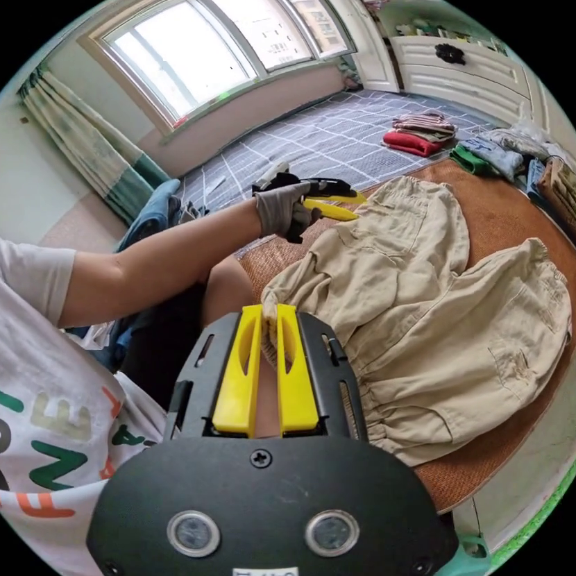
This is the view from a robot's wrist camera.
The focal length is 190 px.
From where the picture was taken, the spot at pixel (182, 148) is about 1.264 metres away.
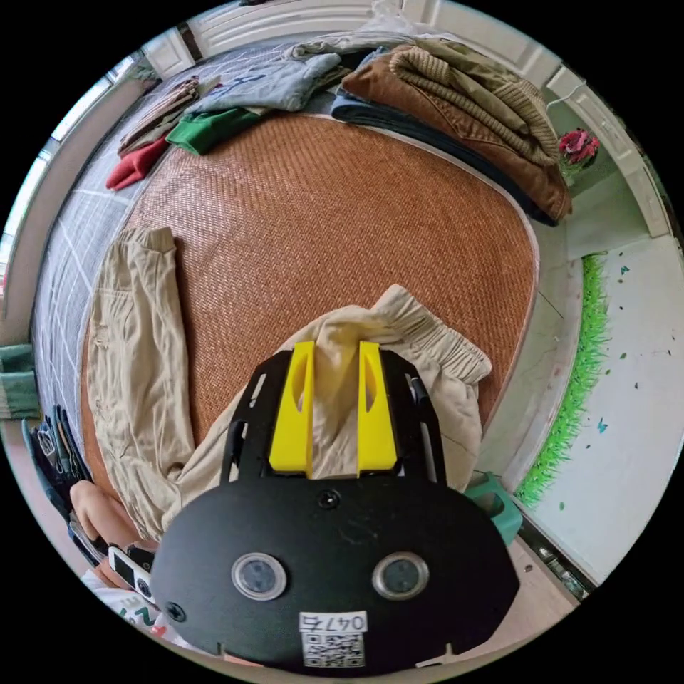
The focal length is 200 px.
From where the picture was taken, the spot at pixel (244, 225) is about 0.190 metres away.
